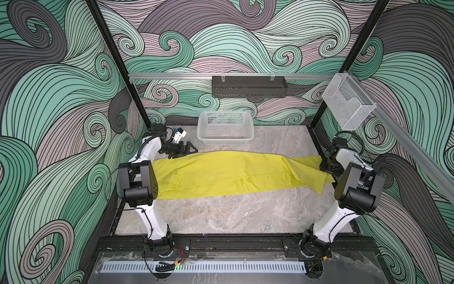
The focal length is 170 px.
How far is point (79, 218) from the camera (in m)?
0.67
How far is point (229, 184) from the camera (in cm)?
94.4
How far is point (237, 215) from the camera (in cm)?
84.6
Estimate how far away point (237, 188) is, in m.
0.93
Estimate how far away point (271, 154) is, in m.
1.08
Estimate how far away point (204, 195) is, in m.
0.91
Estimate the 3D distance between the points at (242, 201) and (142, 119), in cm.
85.8
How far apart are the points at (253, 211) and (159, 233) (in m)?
0.45
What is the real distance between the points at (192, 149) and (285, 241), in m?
0.70
